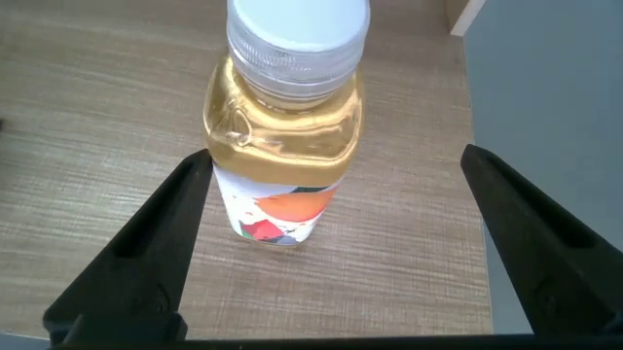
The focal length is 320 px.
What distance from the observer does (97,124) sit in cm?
28.0

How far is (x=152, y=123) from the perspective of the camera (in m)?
0.285

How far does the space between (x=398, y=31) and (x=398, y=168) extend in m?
0.185

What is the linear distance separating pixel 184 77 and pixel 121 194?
0.429ft

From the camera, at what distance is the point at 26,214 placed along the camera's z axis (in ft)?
0.784

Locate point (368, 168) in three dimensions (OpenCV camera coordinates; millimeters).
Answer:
(53, -4, 286)

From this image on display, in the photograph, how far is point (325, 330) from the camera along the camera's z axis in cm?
22.6

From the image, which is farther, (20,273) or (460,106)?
(460,106)

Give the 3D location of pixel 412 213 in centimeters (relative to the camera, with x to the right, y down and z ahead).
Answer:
(8.8, 3.5, 27.1)

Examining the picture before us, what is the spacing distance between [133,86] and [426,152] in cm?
28.7

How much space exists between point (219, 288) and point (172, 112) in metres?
0.166

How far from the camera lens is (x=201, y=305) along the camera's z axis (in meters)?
0.224

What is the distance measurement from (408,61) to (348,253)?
22.7 centimetres

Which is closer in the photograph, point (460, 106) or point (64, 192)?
point (64, 192)

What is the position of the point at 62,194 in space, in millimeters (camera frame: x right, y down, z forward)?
(-195, 17, 248)

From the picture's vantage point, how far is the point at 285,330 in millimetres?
222

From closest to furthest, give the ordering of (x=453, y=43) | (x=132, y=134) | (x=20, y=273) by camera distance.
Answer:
(x=20, y=273) → (x=132, y=134) → (x=453, y=43)

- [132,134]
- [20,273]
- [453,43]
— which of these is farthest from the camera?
[453,43]

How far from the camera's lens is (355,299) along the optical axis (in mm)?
237

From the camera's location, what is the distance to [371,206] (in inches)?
10.64

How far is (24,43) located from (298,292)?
359mm

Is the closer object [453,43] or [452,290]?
[452,290]

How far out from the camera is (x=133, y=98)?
296mm
